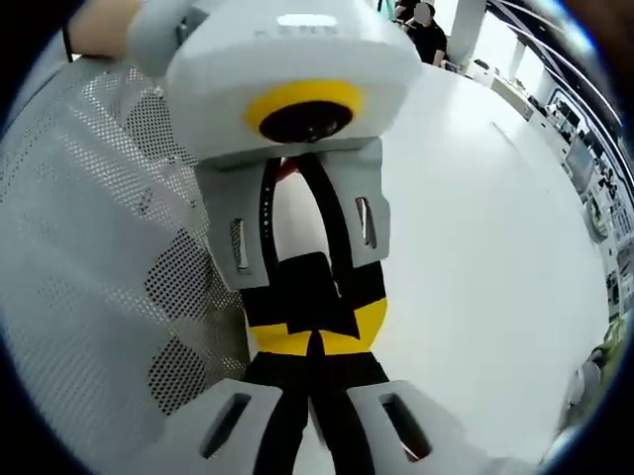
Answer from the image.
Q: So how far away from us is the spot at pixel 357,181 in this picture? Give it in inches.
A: Its depth is about 3.8 inches.
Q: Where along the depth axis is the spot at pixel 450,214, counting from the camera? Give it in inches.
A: Depth: 7.5 inches.
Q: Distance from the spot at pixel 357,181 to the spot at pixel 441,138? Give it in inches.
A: Close to 10.7 inches.
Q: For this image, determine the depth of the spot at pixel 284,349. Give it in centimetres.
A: Around 8.7 centimetres.
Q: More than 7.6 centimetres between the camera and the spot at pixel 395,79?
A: No
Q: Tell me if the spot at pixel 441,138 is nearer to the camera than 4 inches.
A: No
